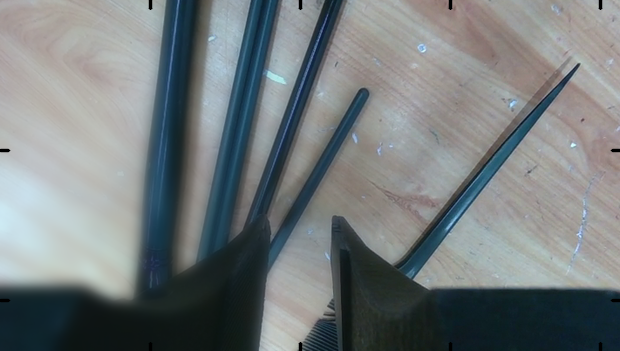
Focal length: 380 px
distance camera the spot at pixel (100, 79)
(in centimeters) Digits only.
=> 14.7
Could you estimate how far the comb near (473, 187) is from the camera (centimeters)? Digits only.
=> 14.8
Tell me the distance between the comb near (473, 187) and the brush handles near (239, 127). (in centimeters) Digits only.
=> 9.5
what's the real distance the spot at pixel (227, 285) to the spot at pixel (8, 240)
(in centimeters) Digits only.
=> 16.0
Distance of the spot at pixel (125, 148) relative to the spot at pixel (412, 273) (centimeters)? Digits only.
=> 13.4
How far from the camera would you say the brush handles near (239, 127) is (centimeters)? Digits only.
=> 14.5
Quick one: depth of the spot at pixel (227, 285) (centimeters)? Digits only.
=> 7.9
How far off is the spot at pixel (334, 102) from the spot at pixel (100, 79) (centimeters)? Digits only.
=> 9.1
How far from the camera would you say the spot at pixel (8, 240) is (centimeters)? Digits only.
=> 17.8
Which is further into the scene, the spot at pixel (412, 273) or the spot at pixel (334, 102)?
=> spot at pixel (412, 273)
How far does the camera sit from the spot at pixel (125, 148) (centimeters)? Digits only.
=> 15.6
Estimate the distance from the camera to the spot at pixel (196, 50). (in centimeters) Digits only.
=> 13.9
